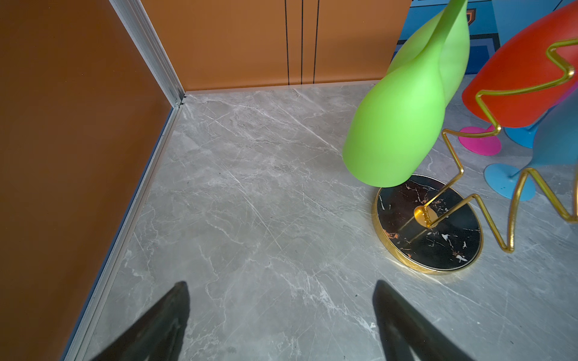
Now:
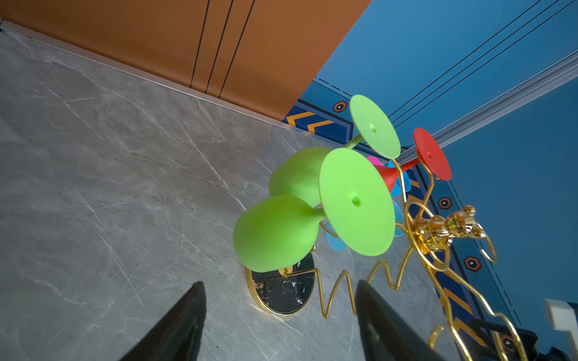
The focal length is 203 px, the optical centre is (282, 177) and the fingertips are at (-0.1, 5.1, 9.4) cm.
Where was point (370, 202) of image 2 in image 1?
out of view
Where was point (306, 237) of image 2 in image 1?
[419, 96]
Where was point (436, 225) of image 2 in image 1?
out of view
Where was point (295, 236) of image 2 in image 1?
[407, 99]
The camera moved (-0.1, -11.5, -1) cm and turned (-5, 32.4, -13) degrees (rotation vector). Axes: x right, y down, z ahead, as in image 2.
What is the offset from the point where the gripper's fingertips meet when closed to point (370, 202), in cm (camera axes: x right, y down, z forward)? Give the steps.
In image 1: out of view, so can't triangulate
Depth ~ 15.6 cm
Right of the camera = (x - centre x) * depth / focal length = (370 - 282) * 15.6 / 203 = 6.8 cm
Down from the camera = (y - centre y) * depth / focal length = (202 - 177) * 15.6 / 203 = 1.9 cm
From the fingertips = (right, down, depth) - fingertips = (6.8, 1.9, 15.6) - (-0.1, 5.1, 9.4) = (6.9, -3.2, 6.2) cm
Between the fingers? no
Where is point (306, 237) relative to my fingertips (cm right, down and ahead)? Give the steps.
In image 1: (419, 96)
Lens distortion: small
With the camera's turn undone = (419, 96) rotated by (5, -32.4, 13) degrees = (304, 109)
Parallax in y = 109 - 237 = -128 px
Pixels from centre = 109 - 177 = -68 px
Depth = (focal length * move down - pixels from centre * move ahead) / parallax = (203 * (-11.5) - (-68) * (-1)) / (-128) = (-2334.5 - 68) / (-128) = -2402.5 / (-128) = 18.8 cm
Right of the camera ~ 2.2 cm
Down from the camera ~ 5.2 cm
From the fingertips = (right, down, depth) - fingertips = (2.2, 5.2, 18.8) - (-0.1, 5.1, 9.4) = (2.3, 0.1, 9.4) cm
Between the fingers? no
